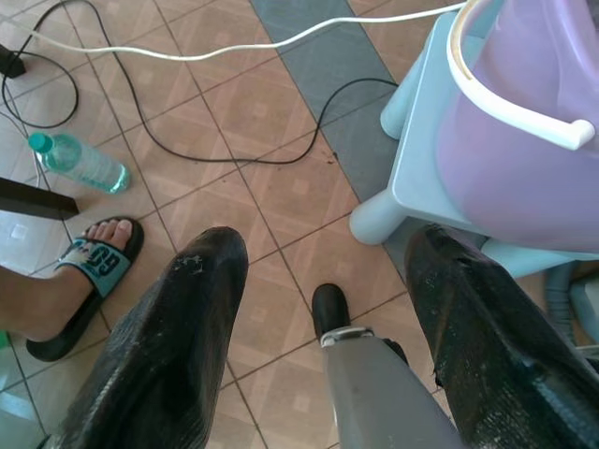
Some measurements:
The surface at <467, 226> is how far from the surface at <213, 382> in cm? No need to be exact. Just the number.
45
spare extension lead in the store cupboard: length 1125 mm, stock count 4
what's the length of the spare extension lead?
1125 mm
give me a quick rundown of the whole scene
The view looks down at a tiled floor, with two dark, shiny gripper fingers reaching in from the bottom and a grey rod-like part with a black tip between them. A purple bucket sits on a light blue plastic stool on the right, and a foot in a sandal and a clear bottle are on the left. A white cable and a black cable run across the floor near the top.
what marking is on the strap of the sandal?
Large number-like characters
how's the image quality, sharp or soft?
It's a bit soft and grainy, though the main objects are still easy to make out.
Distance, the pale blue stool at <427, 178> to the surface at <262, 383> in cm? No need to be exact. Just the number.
51
